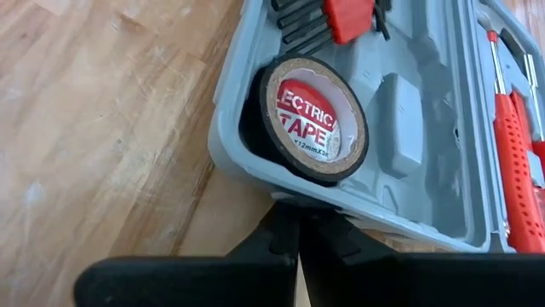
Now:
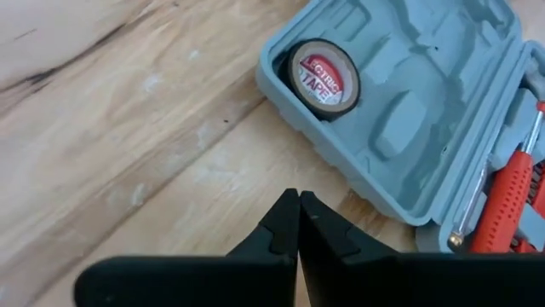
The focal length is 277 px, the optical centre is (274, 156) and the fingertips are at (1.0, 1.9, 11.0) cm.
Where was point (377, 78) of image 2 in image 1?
[372, 81]
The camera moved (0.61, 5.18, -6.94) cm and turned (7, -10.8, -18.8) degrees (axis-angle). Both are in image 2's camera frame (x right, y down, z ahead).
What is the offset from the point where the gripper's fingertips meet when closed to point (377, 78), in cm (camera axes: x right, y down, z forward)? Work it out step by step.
Match in image 1: (372, 81)
Lens distortion: small
Corrected for the turn = (372, 81) rotated by (-7, 10.8, 18.8) degrees = (448, 157)
Shift in y = 157 - 78 = 79 px
Pixels from centre = 157 - 156 = 1 px
Depth = (focal length * move down - pixels from centre * move ahead) / shift = (277 * 5.18 - 1 * (-6.94)) / 79 = (1434.86 - (-6.94)) / 79 = 1441.8 / 79 = 18.3 cm
Right of the camera = (x - centre x) * depth / focal length = (377 - 274) * 18.3 / 277 = 6.8 cm
Down from the camera = (y - centre y) * depth / focal length = (78 - 156) * 18.3 / 277 = -5.2 cm
From the fingertips = (right, down, depth) - fingertips = (6.8, -5.2, 18.3) - (1.0, 1.9, 11.0) = (5.8, -7.1, 7.3) cm
If I closed now, would that point be between the fingertips? no
